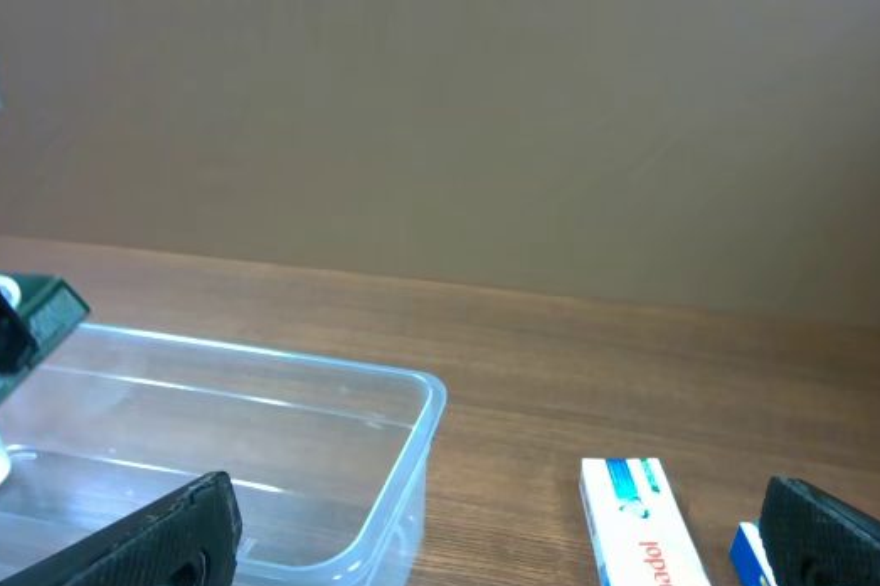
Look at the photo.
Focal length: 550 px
How far apart sideways are the gripper tips and the container at (143, 410), and in what direction (centimeters)? Just the number. Count right as positive. -22.6
What's the approach distance from the fingertips to the container at (143, 410) (centimeters)? Just the number. 19.8
